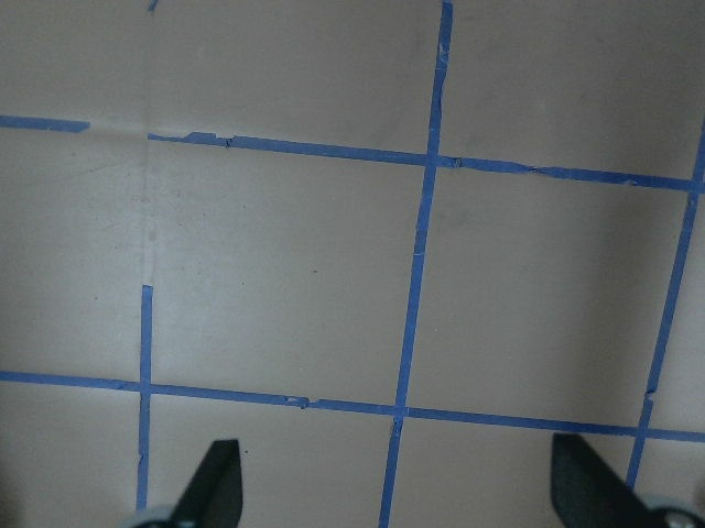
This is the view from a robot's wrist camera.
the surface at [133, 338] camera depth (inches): 19
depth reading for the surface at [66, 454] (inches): 20
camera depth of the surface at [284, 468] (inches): 20
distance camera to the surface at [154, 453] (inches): 20
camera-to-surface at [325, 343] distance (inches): 19
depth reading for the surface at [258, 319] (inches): 19
